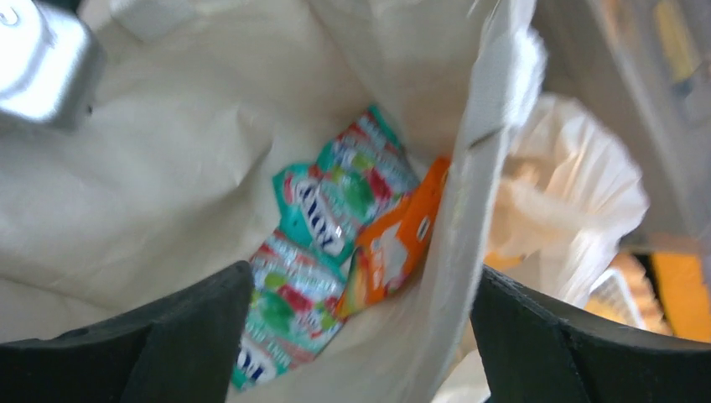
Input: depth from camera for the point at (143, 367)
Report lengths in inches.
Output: 2.9 in
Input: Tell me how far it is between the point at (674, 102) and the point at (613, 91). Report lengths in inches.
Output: 2.0 in
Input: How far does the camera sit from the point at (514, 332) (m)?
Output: 0.100 m
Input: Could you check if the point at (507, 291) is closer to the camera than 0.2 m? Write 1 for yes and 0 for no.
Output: 1
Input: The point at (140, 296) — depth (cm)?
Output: 27.3 cm
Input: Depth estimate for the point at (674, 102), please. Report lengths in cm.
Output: 31.2 cm
